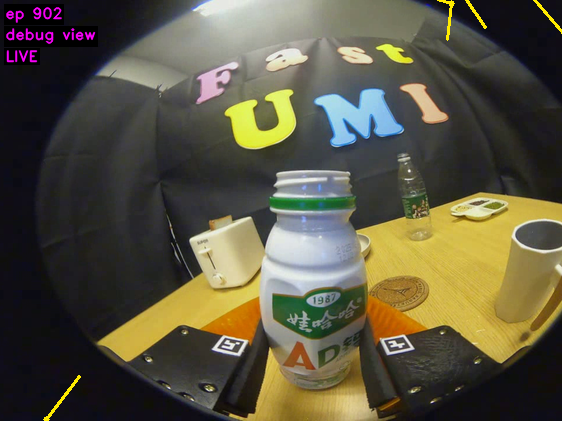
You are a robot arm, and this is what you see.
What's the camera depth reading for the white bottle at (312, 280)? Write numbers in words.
Three inches.

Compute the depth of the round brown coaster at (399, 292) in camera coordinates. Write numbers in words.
Seven inches.

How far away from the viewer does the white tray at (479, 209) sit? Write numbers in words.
Twelve inches.

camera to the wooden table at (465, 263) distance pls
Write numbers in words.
Seven inches.

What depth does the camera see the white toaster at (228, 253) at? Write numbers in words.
Fifteen inches.

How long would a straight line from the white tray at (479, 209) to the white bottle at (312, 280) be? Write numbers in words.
Twenty-three inches.

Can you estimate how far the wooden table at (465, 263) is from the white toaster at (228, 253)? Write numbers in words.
Seventeen inches.

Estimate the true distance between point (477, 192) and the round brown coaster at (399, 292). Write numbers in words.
Thirty-four inches.

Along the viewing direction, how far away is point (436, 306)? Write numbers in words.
Five inches.

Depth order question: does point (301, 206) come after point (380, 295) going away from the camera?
No.

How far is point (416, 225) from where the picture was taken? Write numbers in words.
Thirteen inches.

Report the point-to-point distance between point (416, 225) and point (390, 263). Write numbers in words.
Five inches.

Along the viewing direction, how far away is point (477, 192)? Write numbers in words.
Twenty-one inches.

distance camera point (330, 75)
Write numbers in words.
Twenty-seven inches.

